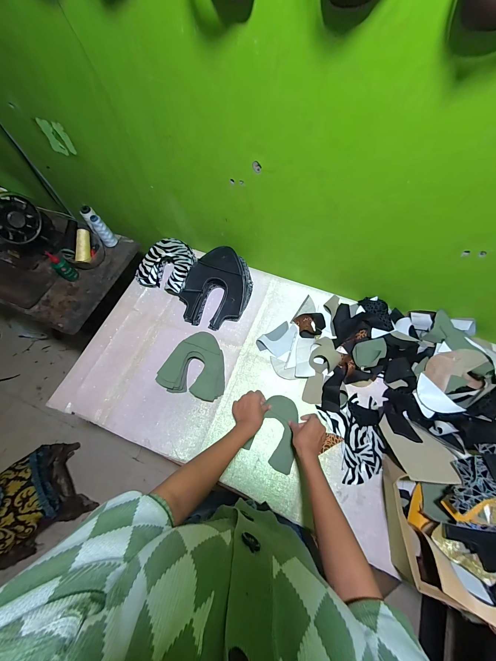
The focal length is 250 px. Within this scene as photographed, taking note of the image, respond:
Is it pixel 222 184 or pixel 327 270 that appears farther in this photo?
pixel 327 270

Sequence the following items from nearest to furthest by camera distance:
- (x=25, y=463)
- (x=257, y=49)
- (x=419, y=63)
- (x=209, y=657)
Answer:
(x=209, y=657) < (x=419, y=63) < (x=257, y=49) < (x=25, y=463)

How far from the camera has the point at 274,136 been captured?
469mm

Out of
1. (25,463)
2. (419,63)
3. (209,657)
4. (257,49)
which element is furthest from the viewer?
(25,463)

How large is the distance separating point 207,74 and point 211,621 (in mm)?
698

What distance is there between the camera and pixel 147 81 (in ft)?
1.55

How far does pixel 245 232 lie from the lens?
706 millimetres

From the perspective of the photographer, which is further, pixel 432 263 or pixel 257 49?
pixel 432 263

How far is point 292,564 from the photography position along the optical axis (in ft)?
0.85

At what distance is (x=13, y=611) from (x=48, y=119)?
3.146ft

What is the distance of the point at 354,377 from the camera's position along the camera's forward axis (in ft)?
2.19

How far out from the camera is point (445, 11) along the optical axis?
0.913ft

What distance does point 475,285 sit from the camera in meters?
0.57

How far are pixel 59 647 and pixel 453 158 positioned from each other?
0.67 metres

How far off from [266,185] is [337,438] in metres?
0.62

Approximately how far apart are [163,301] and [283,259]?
396 millimetres

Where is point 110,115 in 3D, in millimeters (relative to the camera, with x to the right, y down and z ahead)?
(-312, -490, 567)

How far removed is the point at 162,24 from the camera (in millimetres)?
389

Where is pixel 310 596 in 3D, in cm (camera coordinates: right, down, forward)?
(5.6, 23.7, 22.2)

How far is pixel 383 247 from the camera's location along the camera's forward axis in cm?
57.8

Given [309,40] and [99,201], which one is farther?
[99,201]

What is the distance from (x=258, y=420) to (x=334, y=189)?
521 millimetres

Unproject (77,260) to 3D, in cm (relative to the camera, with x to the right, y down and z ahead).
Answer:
(-56.0, -23.0, 82.1)
